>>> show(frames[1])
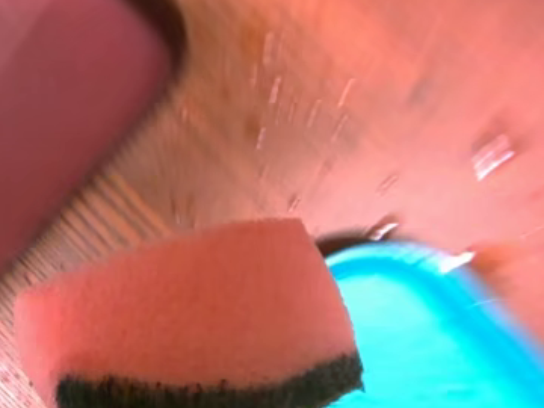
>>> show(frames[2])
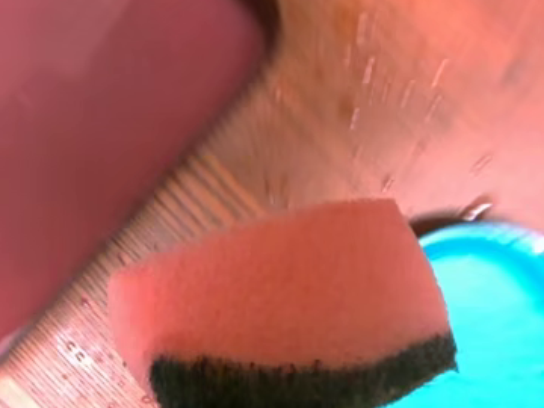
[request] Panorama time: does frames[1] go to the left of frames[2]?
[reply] No.
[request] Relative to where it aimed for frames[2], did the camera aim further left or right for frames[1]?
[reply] Right.
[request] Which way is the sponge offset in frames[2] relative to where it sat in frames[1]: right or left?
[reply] Right.
